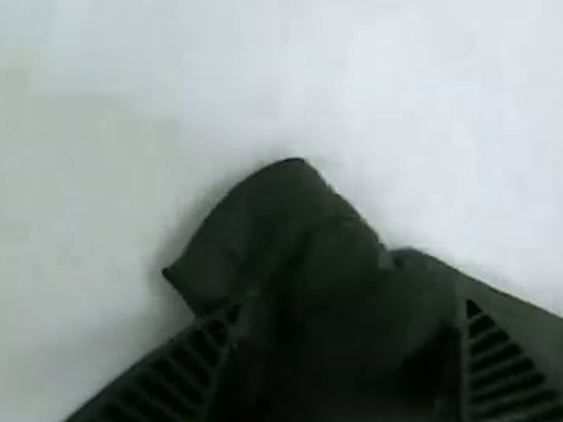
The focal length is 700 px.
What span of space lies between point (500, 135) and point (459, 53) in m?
0.018

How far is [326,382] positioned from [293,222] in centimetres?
2.8

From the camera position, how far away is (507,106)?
0.142 m

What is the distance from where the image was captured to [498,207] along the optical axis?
0.142m

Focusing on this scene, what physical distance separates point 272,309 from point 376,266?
0.020 m

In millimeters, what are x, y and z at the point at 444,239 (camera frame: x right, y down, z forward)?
(33, 6, 141)

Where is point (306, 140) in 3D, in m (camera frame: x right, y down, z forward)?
(0.005, -0.014, 0.136)

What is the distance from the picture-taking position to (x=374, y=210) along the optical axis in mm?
139

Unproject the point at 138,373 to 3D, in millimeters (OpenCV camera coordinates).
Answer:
(-21, 24, 105)

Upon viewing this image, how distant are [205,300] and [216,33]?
0.050 metres

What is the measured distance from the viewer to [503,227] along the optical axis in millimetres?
142

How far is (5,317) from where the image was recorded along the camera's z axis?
0.129 metres

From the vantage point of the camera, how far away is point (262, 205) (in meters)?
0.129

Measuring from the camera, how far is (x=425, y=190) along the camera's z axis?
14.0 centimetres

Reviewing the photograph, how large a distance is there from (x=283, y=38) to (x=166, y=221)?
4.1 cm

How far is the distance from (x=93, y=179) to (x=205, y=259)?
0.025 meters

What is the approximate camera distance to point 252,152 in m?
0.135

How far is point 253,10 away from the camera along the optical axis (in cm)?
13.3
